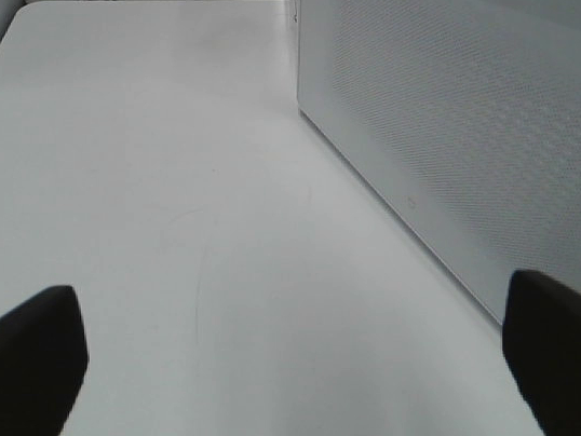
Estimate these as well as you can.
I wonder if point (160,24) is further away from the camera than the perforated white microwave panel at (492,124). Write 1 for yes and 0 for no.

1

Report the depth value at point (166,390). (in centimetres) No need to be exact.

Around 34 cm.

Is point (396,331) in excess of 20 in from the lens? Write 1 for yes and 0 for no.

0

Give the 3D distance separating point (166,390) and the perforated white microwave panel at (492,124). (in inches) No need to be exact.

approx 10 in

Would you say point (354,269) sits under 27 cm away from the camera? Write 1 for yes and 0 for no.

0

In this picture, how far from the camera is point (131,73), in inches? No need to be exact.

Roughly 22 in.

